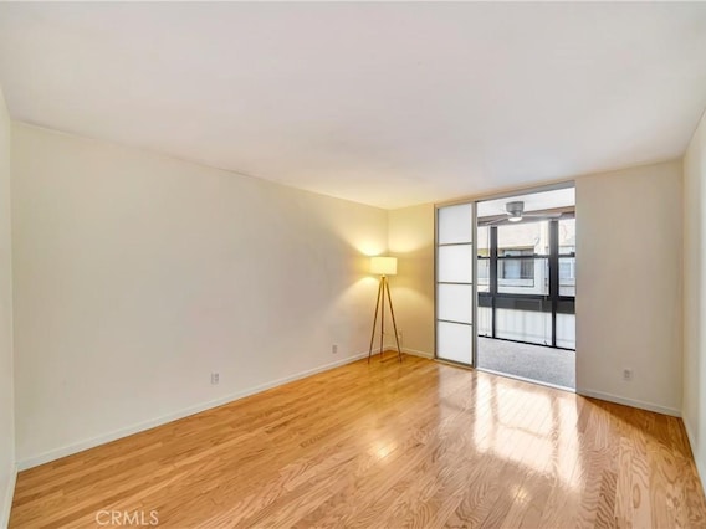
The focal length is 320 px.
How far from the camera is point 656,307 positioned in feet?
9.98

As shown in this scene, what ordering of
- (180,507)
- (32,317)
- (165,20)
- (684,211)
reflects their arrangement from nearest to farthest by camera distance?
1. (165,20)
2. (180,507)
3. (32,317)
4. (684,211)

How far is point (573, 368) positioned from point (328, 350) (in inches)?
133

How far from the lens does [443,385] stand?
377cm

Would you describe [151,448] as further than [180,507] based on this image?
Yes

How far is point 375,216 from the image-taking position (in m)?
5.14

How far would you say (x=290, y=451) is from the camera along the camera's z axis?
2.46 metres

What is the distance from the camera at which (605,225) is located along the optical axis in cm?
334

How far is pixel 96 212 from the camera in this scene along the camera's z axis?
8.42ft

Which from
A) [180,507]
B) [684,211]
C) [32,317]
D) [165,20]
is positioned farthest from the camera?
[684,211]

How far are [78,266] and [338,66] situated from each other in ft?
7.89

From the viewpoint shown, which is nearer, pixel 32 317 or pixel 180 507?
pixel 180 507

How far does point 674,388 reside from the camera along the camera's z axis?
2.95 meters

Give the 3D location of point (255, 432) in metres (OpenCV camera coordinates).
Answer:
(-0.82, 1.42, 2.74)

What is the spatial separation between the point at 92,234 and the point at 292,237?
192 cm

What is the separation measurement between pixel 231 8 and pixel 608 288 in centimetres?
395

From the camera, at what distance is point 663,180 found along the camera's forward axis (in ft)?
9.89

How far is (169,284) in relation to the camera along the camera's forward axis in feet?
9.69

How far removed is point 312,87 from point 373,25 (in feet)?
1.85

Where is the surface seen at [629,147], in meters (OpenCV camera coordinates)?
(2.30, -0.98, 2.66)

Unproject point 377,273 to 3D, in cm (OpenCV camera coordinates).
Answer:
(37, 14, 490)

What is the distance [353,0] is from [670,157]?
3.33 meters

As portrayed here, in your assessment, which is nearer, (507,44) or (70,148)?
(507,44)
